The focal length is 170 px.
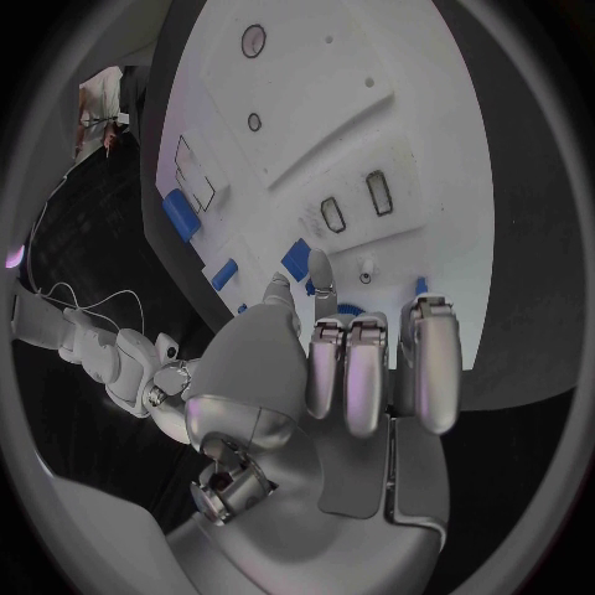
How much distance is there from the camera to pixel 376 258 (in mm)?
130

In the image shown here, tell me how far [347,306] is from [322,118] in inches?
5.45

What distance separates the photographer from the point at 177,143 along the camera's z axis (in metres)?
0.144

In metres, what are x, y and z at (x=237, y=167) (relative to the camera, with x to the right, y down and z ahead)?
(-0.062, -0.101, 0.137)

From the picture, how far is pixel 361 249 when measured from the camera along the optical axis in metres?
0.132

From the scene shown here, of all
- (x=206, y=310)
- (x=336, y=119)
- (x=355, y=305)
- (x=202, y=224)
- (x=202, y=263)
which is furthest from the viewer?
(x=206, y=310)

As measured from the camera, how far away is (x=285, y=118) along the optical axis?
8.9cm

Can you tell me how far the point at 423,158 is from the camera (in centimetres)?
7.3

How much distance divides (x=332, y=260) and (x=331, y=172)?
0.066 metres

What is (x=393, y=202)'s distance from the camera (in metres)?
0.092

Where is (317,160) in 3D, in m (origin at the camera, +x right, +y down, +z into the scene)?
(0.012, -0.080, 0.106)

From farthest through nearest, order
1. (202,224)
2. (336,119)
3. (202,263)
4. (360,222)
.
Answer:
(202,263), (202,224), (360,222), (336,119)

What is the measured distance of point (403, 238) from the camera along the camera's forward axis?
4.29 inches

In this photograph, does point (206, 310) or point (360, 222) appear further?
point (206, 310)

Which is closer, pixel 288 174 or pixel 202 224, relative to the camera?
pixel 288 174

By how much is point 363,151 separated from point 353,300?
0.113m

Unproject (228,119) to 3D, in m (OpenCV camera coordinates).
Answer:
(-0.062, -0.121, 0.103)

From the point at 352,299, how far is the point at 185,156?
22.0 centimetres

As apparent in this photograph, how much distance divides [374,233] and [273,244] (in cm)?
10.5

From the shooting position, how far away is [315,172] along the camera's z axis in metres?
0.112

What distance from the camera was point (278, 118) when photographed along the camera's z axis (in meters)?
0.091

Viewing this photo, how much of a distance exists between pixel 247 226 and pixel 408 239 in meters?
0.160

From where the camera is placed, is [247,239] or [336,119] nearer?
[336,119]
